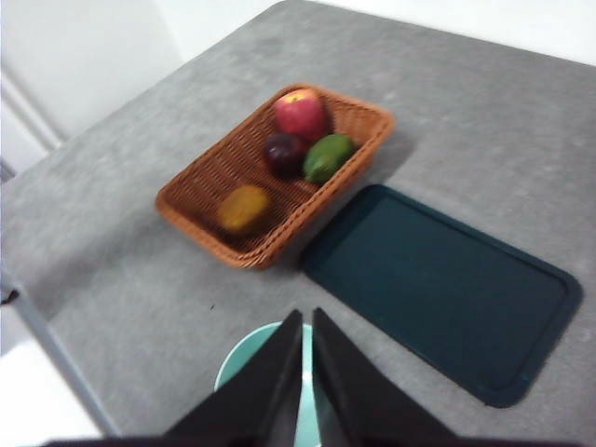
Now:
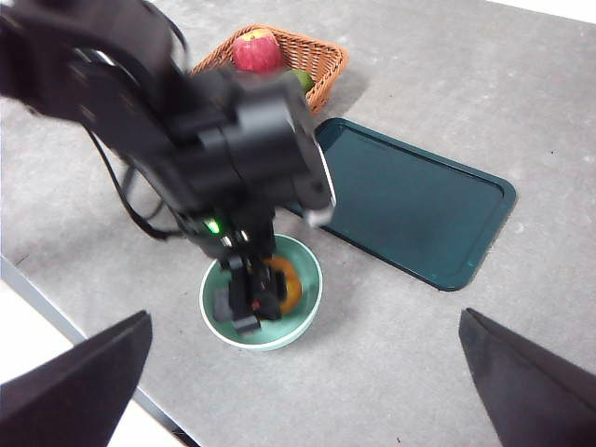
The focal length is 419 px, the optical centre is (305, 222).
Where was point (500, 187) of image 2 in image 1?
[563, 281]
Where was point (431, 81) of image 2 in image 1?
[485, 147]
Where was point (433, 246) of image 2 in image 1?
[481, 348]
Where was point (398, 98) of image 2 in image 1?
[447, 165]
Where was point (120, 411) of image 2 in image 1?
on the gripper
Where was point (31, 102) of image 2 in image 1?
moved
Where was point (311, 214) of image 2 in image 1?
moved
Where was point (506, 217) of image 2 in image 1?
[569, 320]
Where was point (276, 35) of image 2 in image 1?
[319, 96]
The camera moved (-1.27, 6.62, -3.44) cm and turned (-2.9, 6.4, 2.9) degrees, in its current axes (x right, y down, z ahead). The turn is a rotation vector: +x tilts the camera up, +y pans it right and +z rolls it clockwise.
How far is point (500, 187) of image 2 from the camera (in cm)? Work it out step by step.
Same point in image 1: (563, 281)
Lens distortion: small
With the camera's turn undone = (563, 281) rotated by (2.9, -6.4, -2.9) degrees = (503, 246)
Parallax in y = 246 - 187 = 59 px
Pixels from centre = 246 - 222 = 24 px
Depth = (focal length · move down - pixels from centre · move ahead) / parallax = (419 · 6.62 - 24 · (-3.44)) / 59 = (2773.78 - (-82.56)) / 59 = 2856.34 / 59 = 48.4 cm
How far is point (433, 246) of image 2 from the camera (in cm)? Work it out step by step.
Same point in image 1: (481, 348)
Lens distortion: small
With the camera's turn undone = (481, 348) rotated by (2.9, -6.4, -2.9) degrees = (432, 313)
Parallax in y = 313 - 246 = 67 px
Pixels from centre = 313 - 222 = 91 px
Depth = (focal length · move down - pixels from centre · move ahead) / parallax = (419 · 6.62 - 91 · (-3.44)) / 67 = (2773.78 - (-313.04)) / 67 = 3086.82 / 67 = 46.1 cm
